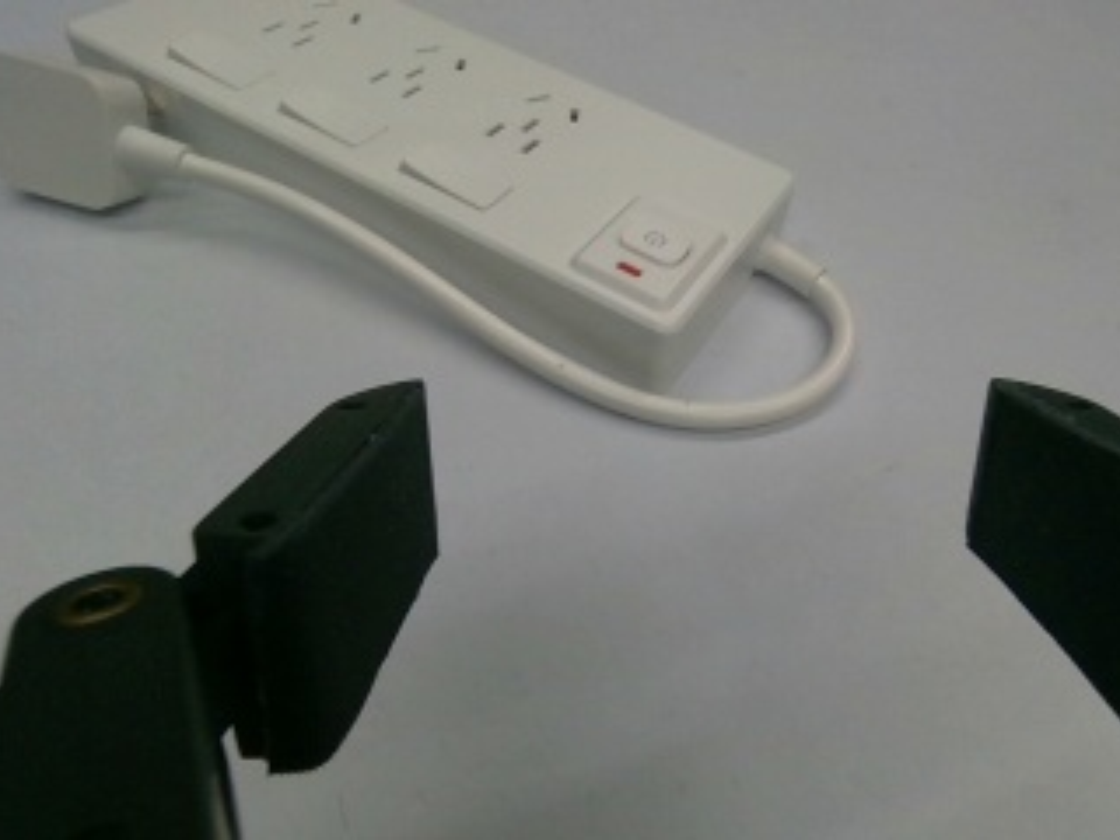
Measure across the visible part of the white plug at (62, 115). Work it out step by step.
Real span ≈ 3.7 cm
Endpoints: (48, 198), (71, 67)
Apparent span = √((71 − 48)² + (198 − 67)²) = 133 px
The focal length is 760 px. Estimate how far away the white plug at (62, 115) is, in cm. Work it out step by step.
Distance from the camera = focal length × real span / apparent span = 760 × 3.7 / 133 = 21.1 cm
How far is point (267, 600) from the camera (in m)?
0.067
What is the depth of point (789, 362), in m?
0.216
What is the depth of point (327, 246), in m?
0.219
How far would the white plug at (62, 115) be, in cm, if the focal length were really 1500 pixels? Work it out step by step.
Distance from the camera = focal length × real span / apparent span = 1500 × 3.7 / 133 = 41.7 cm
